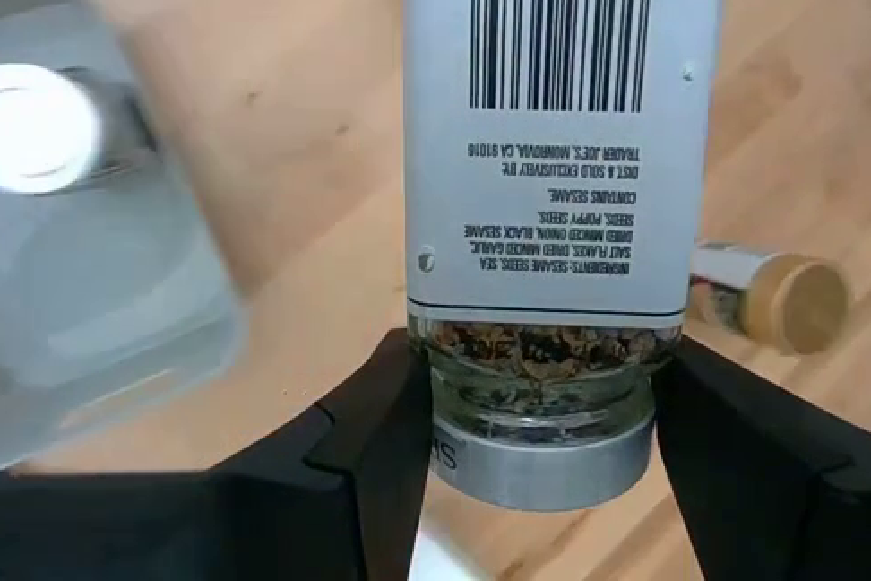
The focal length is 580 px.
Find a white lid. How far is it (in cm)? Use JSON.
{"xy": [22, 126], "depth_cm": 19.7}
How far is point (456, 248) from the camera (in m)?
0.087
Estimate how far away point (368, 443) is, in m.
0.067
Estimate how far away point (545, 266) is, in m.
0.086
